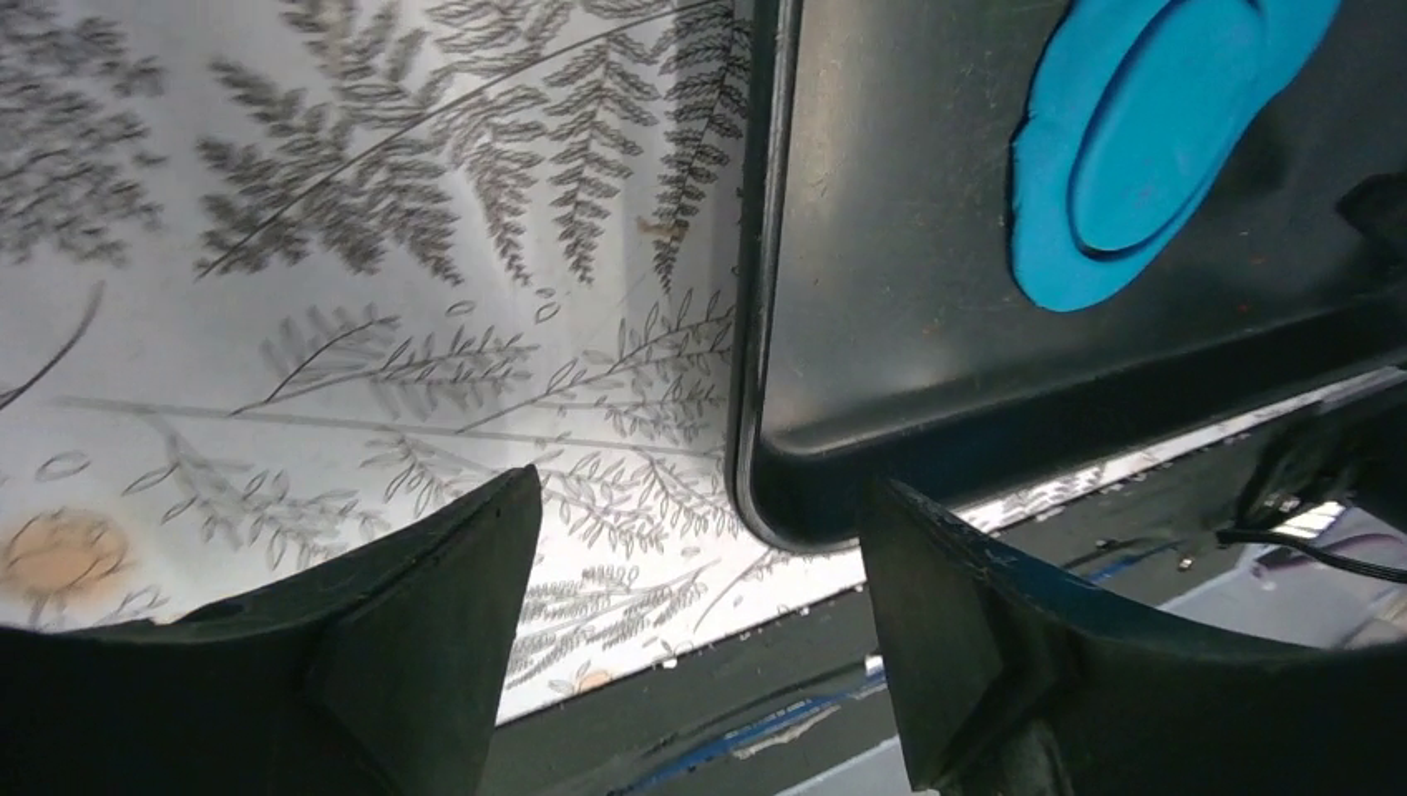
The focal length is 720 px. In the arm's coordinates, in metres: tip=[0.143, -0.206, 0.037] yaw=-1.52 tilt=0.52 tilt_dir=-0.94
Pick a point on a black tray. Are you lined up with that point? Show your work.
Black tray: at (911, 377)
Where the gripper would land: (645, 422)
Offset right in the picture ≈ 0.081 m
Offset up in the picture ≈ -0.008 m (as if seen from straight overhead; perspective puts the point's pixel above the landing spot)
Picture right, in the arm's axes = (cos(yaw), sin(yaw)) = (cos(-1.52), sin(-1.52)) = (0.051, -0.999)
Picture up, in the arm's axes = (-sin(yaw), cos(yaw)) = (0.999, 0.051)
Move = offset right × picture right + offset up × picture up = 0.081 × (0.051, -0.999) + (-0.008) × (0.999, 0.051) = (-0.004, -0.081) m
Goal = tip + move = (0.143, -0.206) + (-0.004, -0.081) = (0.139, -0.287) m
Distance to move = √((-0.004)² + (-0.081)²) = 0.081 m
Lined up (within 0.02 m)? 0.081 ≥ 0.02, so no
